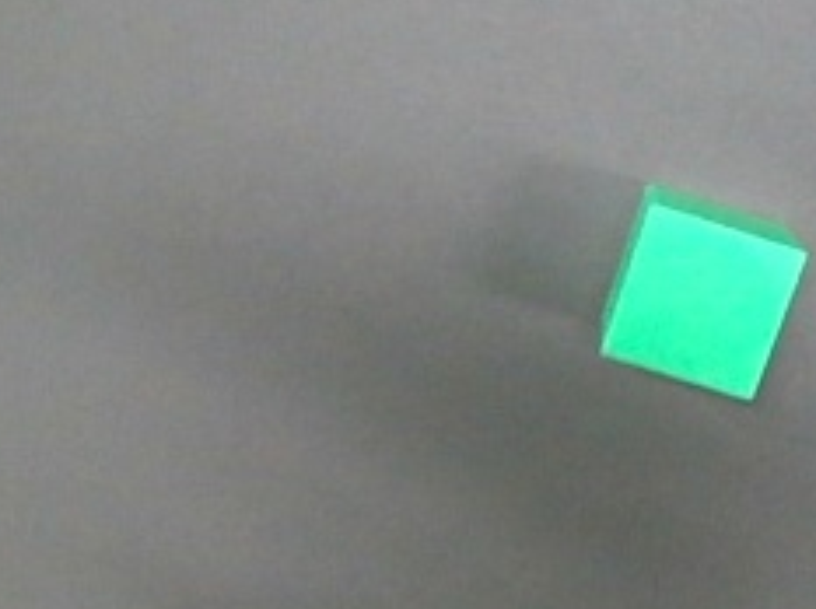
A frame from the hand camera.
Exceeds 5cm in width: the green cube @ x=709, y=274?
no
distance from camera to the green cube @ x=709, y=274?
29.5cm
